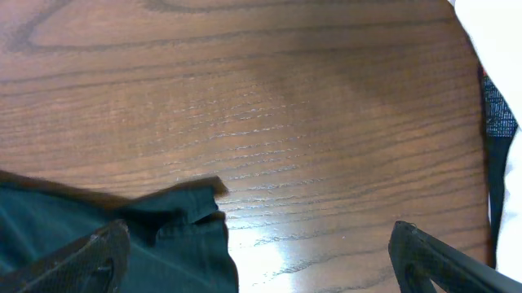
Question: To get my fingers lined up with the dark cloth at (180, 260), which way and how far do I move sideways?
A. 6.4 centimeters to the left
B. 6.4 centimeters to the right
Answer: A

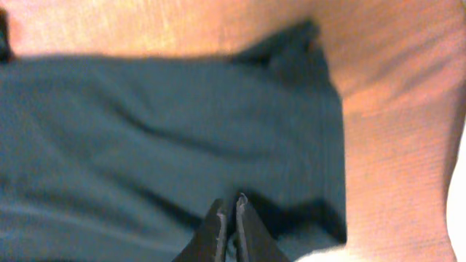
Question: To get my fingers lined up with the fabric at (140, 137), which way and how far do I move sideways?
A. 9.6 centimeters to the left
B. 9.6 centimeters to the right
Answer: A

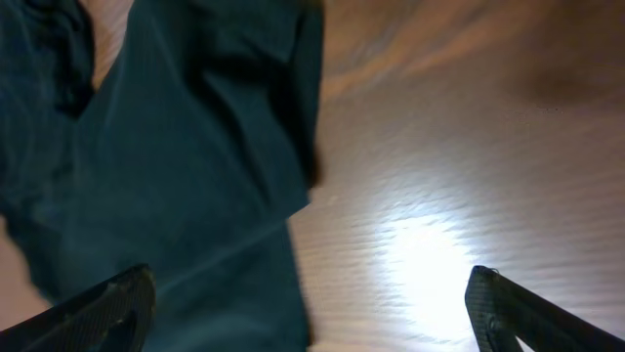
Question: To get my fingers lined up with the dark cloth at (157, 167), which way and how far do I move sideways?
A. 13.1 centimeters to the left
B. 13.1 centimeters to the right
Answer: A

